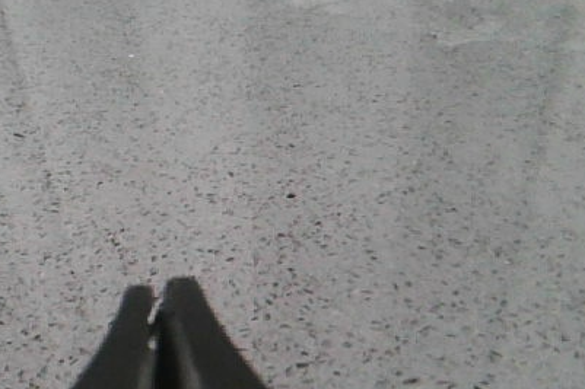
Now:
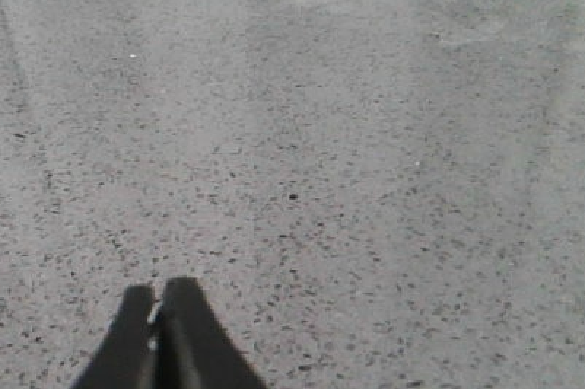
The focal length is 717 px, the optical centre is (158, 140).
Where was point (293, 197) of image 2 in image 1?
[291, 196]
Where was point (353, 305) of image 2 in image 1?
[351, 303]
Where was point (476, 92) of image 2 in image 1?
[473, 92]
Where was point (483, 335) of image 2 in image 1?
[479, 333]
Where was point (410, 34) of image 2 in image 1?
[408, 34]
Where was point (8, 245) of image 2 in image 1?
[7, 244]
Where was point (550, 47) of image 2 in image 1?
[547, 47]
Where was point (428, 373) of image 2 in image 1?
[424, 370]
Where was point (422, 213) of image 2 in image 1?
[419, 212]
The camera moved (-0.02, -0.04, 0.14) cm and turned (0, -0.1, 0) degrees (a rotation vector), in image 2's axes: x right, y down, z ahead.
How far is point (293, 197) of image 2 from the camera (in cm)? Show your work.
In image 1: (291, 196)
Lens distortion: small
Corrected for the turn = (291, 196) rotated by (0, 0.1, 0) degrees = (292, 196)
Shift in x = 292 - 293 = -1 px, too small to triangulate
Depth ≈ 26.7 cm
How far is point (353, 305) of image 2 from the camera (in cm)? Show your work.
In image 1: (351, 303)
Lens distortion: small
Corrected for the turn = (351, 303) rotated by (0, 0.1, 0) degrees = (352, 303)
Shift in y = 303 - 305 = -2 px, too small to triangulate
Depth ≈ 21.7 cm
